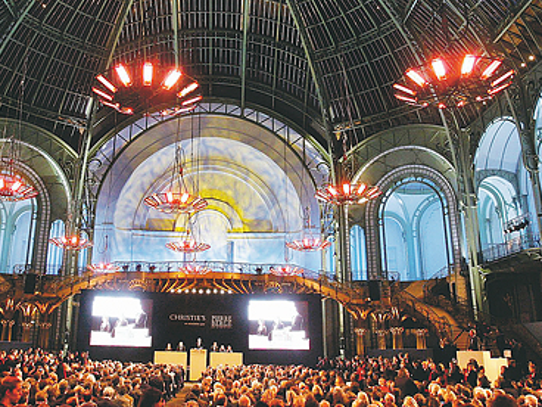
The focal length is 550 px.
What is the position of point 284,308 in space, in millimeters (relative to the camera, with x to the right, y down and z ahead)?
(756, 6157, 33173)

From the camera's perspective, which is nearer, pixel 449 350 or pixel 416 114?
pixel 449 350

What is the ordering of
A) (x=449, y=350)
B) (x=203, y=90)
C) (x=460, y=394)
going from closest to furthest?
(x=460, y=394) < (x=449, y=350) < (x=203, y=90)

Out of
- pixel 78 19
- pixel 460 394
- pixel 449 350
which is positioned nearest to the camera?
pixel 460 394

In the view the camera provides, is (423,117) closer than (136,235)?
Yes

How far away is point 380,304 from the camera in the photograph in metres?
31.4

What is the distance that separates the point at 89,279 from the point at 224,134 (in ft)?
51.6

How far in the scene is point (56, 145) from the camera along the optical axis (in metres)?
35.3

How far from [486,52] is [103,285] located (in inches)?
983

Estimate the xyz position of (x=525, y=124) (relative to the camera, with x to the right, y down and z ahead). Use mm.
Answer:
(11809, -3736, 26764)

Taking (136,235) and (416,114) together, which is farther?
(136,235)

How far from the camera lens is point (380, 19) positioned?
3076 cm

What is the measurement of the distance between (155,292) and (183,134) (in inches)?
541

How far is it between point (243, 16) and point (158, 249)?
19.7 metres

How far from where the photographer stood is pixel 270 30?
33971 mm

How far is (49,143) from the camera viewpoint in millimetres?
35043

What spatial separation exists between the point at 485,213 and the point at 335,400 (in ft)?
105

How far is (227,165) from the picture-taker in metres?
45.2

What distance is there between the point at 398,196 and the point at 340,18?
668 inches

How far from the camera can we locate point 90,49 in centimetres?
3160

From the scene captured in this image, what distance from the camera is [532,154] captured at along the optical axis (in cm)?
2627

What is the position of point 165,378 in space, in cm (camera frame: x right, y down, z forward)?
(-310, 508, 1627)

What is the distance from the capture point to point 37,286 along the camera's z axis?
103 ft
